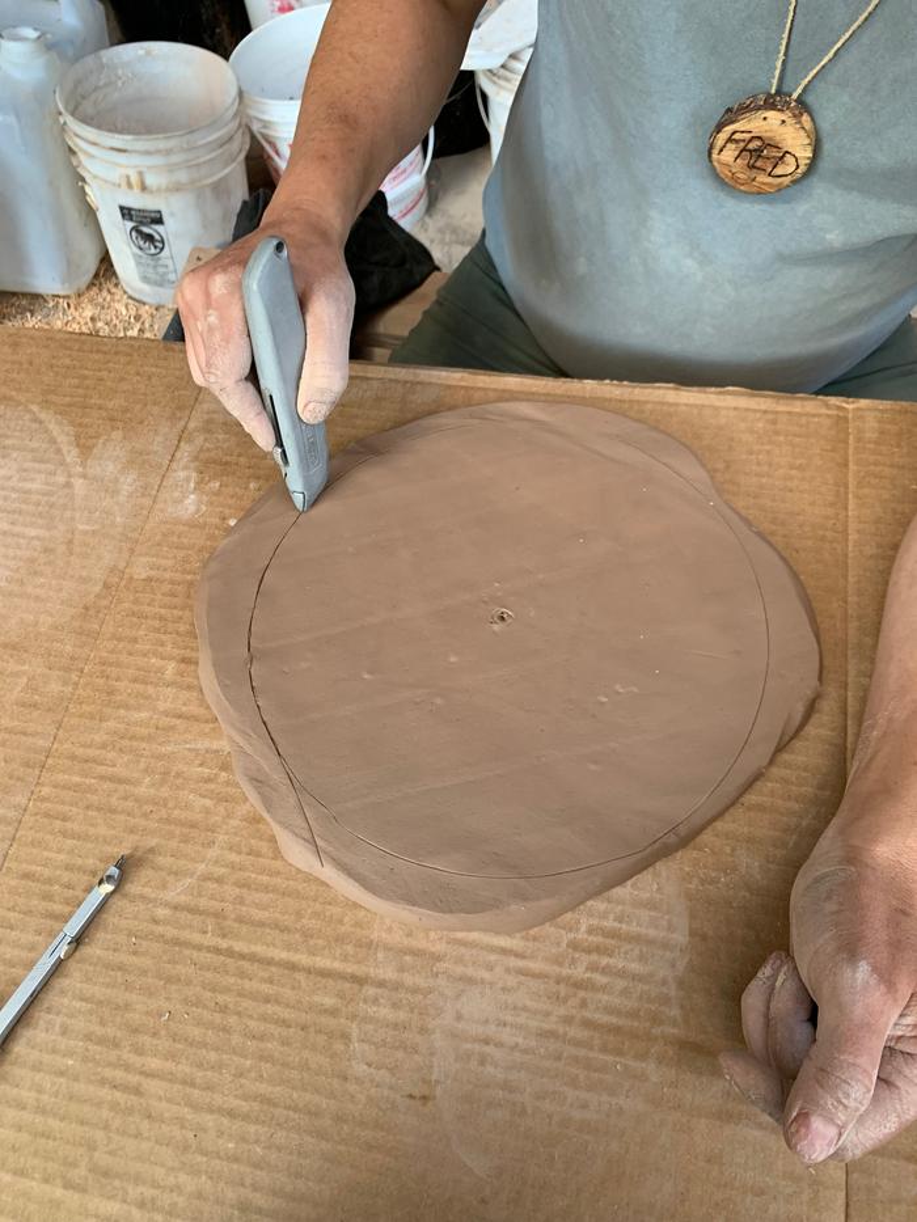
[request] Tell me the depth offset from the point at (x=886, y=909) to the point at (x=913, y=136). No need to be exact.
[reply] Around 13 cm
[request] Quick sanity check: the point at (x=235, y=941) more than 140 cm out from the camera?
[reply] No
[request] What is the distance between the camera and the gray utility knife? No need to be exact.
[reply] Around 80 cm
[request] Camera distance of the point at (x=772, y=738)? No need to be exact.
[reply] Around 81 cm
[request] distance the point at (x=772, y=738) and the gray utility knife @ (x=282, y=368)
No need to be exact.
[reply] Around 33 cm
